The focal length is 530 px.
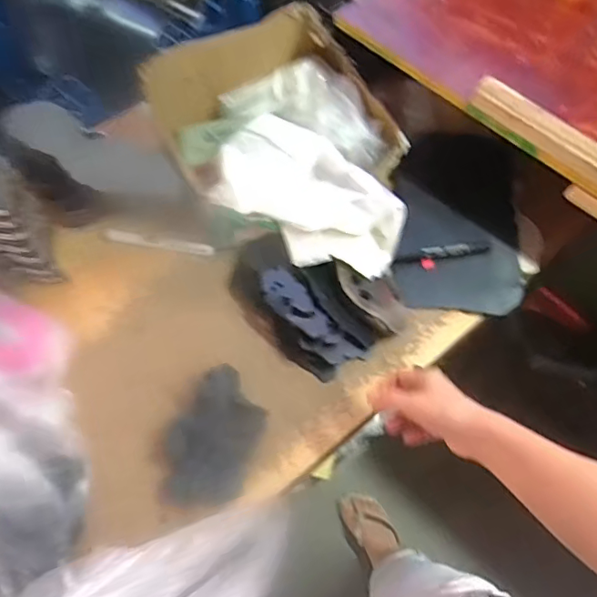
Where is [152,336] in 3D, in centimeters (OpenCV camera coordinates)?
(-18.8, 4.9, 68.6)

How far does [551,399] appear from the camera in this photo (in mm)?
1521

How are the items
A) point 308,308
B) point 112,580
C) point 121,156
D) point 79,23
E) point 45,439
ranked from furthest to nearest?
point 79,23, point 121,156, point 308,308, point 45,439, point 112,580

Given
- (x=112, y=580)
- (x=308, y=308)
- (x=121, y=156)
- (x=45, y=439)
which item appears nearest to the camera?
(x=112, y=580)

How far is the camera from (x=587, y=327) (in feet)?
4.589

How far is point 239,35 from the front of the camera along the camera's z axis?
74.8cm

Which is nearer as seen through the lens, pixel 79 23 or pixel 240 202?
pixel 240 202

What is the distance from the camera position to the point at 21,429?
523mm

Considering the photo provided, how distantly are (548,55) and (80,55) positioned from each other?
1.111m

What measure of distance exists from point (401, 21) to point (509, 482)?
0.623 meters

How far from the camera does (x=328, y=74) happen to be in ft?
2.682

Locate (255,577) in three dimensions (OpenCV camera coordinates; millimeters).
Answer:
(-38, 246, 470)

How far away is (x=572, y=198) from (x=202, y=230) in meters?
0.472

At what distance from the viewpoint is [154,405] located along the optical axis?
0.649 metres

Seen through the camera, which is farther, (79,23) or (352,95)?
(79,23)

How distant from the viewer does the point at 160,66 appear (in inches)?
27.67

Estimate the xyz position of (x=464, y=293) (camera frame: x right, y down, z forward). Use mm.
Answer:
(226, -7, 722)

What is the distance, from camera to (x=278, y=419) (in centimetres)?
63.9

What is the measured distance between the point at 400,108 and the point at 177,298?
47.5cm

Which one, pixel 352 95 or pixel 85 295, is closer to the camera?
pixel 85 295

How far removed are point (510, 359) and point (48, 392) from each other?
129.7 cm

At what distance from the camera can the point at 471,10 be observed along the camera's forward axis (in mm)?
791

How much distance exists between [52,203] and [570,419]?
1.449 metres
